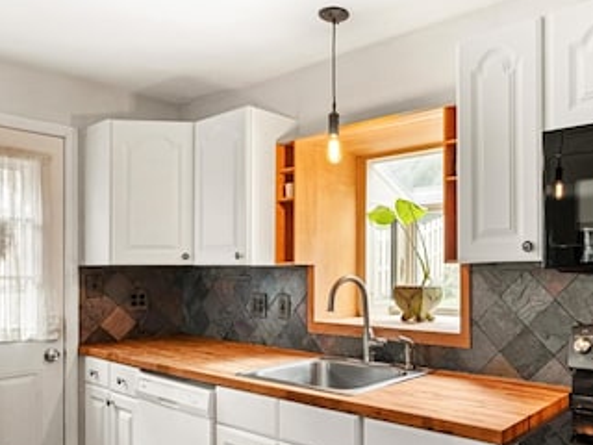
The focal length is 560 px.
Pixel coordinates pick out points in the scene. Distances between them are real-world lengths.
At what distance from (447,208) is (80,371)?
2262 millimetres

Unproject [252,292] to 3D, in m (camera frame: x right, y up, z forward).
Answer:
(-0.23, -0.40, 3.22)

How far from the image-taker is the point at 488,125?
5.99 feet

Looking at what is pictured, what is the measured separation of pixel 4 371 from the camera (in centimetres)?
304

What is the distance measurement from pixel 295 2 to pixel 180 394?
5.42ft

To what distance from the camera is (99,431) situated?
301cm

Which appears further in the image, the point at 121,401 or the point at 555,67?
the point at 121,401

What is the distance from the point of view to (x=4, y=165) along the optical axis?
310 cm

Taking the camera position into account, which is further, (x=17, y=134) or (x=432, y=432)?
(x=17, y=134)

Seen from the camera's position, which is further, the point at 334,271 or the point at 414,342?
the point at 334,271

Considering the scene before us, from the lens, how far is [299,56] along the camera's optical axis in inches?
114

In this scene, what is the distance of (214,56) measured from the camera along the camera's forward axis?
2985mm

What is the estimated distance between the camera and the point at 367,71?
2669 millimetres

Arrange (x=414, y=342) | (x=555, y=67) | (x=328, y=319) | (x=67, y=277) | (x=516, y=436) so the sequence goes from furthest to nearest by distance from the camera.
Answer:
(x=67, y=277), (x=328, y=319), (x=414, y=342), (x=555, y=67), (x=516, y=436)

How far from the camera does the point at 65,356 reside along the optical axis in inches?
127

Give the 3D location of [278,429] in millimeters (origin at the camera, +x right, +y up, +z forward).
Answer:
(-55, -728, 1955)

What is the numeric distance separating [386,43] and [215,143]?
1.00 m

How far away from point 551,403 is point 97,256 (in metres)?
2.45

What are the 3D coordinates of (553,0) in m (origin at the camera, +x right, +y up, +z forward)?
(0.96, 0.82, 2.04)

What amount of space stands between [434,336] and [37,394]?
2.13 m

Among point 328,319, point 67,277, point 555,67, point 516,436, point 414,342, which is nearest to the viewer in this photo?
point 516,436

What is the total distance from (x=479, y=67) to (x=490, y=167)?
1.12 feet

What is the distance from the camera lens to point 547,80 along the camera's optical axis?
1.68m
